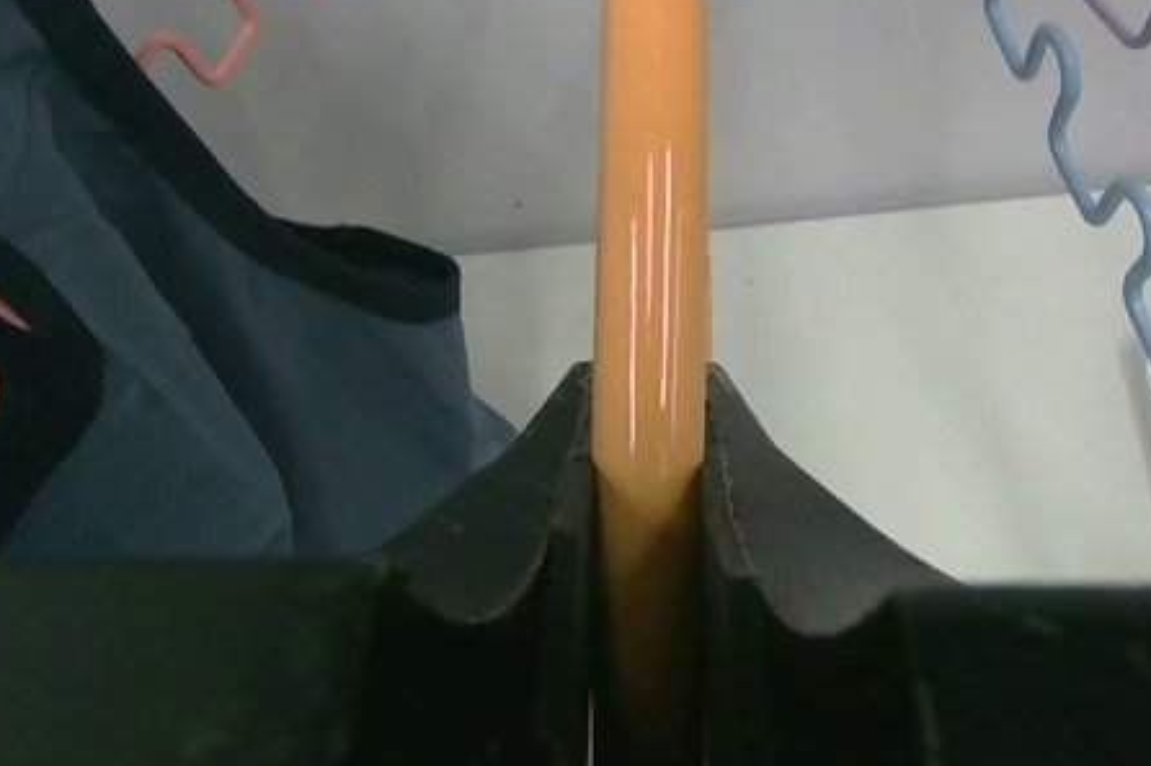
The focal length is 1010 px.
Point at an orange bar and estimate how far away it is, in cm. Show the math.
Position in the image: (656, 55)
Edge pixels: (596, 280), (704, 281)
Span in the image = √((704 - 596)² + (281 - 280)²) = 108 px
True span ≈ 1.1 cm
Distance = focal length · true span / span in the image = 1010 · 1.1 / 108 = 10.3 cm
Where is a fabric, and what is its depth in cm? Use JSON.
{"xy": [329, 331], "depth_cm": 38.8}
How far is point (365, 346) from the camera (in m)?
0.404
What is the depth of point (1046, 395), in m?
0.633
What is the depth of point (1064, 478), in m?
0.603
